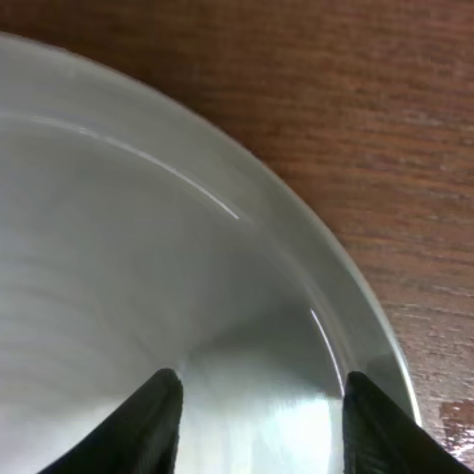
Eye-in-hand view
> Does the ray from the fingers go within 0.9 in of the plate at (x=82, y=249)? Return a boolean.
False
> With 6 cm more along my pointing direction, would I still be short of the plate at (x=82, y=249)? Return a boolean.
False
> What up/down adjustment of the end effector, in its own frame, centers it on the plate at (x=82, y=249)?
Up: 0.9 in
